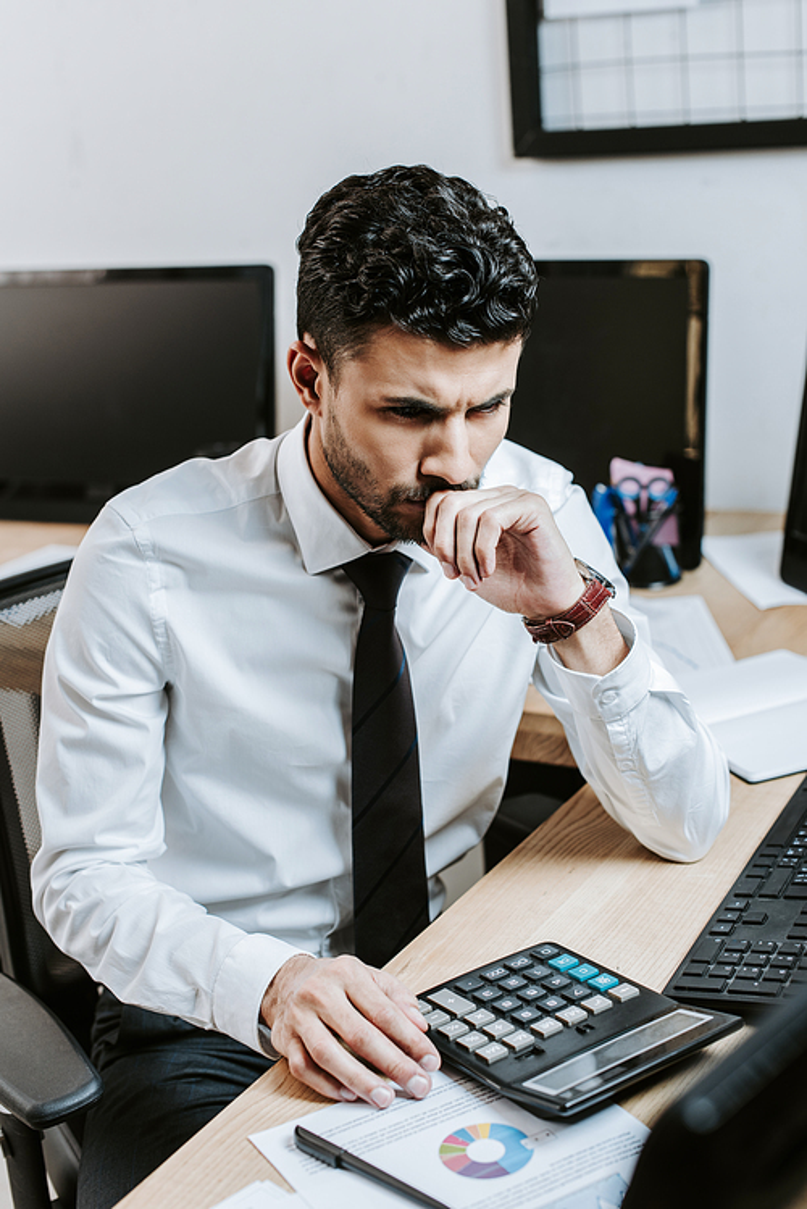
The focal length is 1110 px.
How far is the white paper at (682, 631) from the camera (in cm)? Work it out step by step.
Edges: (631, 596), (732, 661)
True size ~ 16.0 cm
Size in pixels = sqrt((732 - 631)**2 + (661 - 596)**2) = 120 px
Distance from the camera = focal length * true size / size in pixels = 1110 * 16.0 / 120 = 148.0 cm
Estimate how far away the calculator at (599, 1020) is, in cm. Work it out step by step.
Edges: (418, 996), (740, 1024)
True size ~ 21.3 cm
Size in pixels = sqrt((740 - 418)**2 + (1024 - 996)**2) = 323 px
Distance from the camera = focal length * true size / size in pixels = 1110 * 21.3 / 323 = 73.2 cm
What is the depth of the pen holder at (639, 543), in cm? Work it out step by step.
Edges: (671, 487), (671, 584)
True size ~ 14.9 cm
Size in pixels = 584 - 487 = 97 px
Distance from the camera = focal length * true size / size in pixels = 1110 * 14.9 / 97 = 170.5 cm
